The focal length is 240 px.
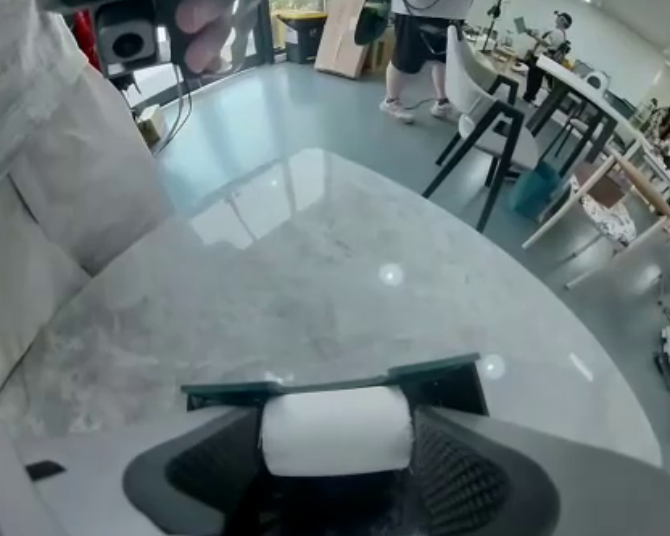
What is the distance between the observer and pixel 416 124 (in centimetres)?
168.4

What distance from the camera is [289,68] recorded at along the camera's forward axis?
230.8 centimetres

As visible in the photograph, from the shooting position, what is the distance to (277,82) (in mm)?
2082

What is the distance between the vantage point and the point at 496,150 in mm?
837

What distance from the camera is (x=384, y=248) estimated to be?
226 mm

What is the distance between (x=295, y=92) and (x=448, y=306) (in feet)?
7.947

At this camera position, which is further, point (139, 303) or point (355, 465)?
point (139, 303)

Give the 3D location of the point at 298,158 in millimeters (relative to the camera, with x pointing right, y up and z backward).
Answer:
(-45, 138, -293)

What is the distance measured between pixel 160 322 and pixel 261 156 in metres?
1.526

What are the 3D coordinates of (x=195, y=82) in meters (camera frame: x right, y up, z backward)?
(-1.451, 1.972, -2.041)

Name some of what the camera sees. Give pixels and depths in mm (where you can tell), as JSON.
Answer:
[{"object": "white cylinder", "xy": [337, 428], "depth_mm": 74}, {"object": "box wall", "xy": [446, 383]}]

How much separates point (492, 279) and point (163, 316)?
0.304m

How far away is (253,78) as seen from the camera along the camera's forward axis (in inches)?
85.93

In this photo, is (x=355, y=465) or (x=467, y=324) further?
(x=467, y=324)

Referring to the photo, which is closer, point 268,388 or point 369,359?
point 268,388

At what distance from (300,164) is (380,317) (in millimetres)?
208

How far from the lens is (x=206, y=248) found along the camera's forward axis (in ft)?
0.730

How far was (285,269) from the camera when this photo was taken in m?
0.213
